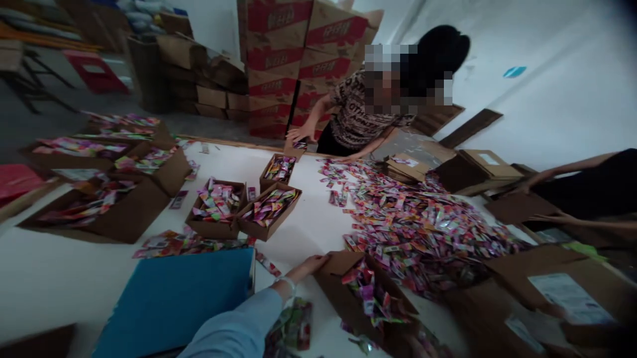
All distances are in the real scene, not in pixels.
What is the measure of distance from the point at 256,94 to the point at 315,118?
127.9 centimetres

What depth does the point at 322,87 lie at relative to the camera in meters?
1.73

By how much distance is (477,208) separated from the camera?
1196 millimetres

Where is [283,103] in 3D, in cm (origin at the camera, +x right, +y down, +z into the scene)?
(-32.3, -117.1, 181.6)

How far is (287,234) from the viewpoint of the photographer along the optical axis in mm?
688

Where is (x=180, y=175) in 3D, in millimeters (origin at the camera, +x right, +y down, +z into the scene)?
(-581, -20, 693)

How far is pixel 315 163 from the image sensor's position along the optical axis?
3.548 feet

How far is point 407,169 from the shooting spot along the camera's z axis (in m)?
1.09

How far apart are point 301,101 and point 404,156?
56.01 inches

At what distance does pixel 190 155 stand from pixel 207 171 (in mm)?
186

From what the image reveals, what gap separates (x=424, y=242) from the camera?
0.69 m

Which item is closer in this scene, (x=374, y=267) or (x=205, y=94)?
(x=374, y=267)

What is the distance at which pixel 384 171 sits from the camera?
3.915ft

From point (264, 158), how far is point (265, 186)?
1.690 ft

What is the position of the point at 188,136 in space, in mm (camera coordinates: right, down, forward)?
(-757, -341, 956)

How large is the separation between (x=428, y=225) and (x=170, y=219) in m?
1.10

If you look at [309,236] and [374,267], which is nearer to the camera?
[374,267]

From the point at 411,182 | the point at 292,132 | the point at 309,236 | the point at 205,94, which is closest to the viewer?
the point at 309,236

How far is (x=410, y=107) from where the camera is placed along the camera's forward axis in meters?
0.74

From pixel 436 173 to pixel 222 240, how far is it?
1.70 m

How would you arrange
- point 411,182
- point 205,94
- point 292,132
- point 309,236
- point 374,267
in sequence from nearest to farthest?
point 374,267, point 309,236, point 292,132, point 411,182, point 205,94

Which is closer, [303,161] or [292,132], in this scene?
[292,132]

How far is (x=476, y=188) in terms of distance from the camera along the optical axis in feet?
3.51
